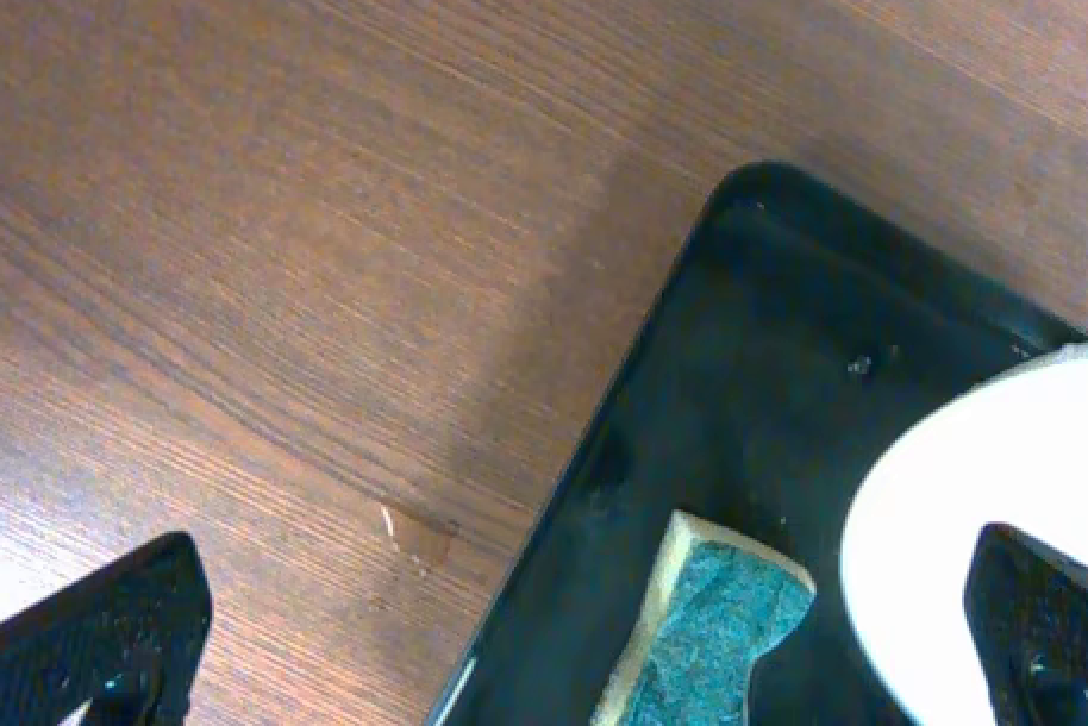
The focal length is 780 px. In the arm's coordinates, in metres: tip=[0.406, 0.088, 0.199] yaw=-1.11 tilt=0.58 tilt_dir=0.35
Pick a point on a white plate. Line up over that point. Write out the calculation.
White plate: pixel (1079, 436)
Going straight down, the gripper lands at: (550, 451)
Gap right in the picture ~ 0.110 m
Gap up in the picture ~ 0.015 m
Picture right, in the arm's axes = (cos(yaw), sin(yaw)) = (cos(-1.11), sin(-1.11)) = (0.445, -0.896)
Picture up, in the arm's axes = (-sin(yaw), cos(yaw)) = (0.896, 0.445)
Move = gap right * picture right + gap up * picture up = 0.110 * (0.445, -0.896) + 0.015 * (0.896, 0.445) = (0.062, -0.092) m
New position = tip + move = (0.406, 0.088) + (0.062, -0.092) = (0.468, -0.004) m
Length of the move = sqrt(0.062**2 + (-0.092)**2) = 0.111 m
Lined up before the move (within 0.02 m)? 0.111 >= 0.02, so no
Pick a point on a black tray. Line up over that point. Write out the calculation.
Black tray: pixel (820, 332)
Going straight down, the gripper lands at: (550, 451)
Gap right in the picture ~ 0.107 m
Gap up in the picture ~ 0.049 m
Picture right, in the arm's axes = (cos(yaw), sin(yaw)) = (cos(-1.11), sin(-1.11)) = (0.445, -0.896)
Picture up, in the arm's axes = (-sin(yaw), cos(yaw)) = (0.896, 0.445)
Move = gap right * picture right + gap up * picture up = 0.107 * (0.445, -0.896) + 0.049 * (0.896, 0.445) = (0.092, -0.074) m
New position = tip + move = (0.406, 0.088) + (0.092, -0.074) = (0.498, 0.014) m
Length of the move = sqrt(0.092**2 + (-0.074)**2) = 0.118 m
Lined up before the move (within 0.02 m)? 0.118 >= 0.02, so no
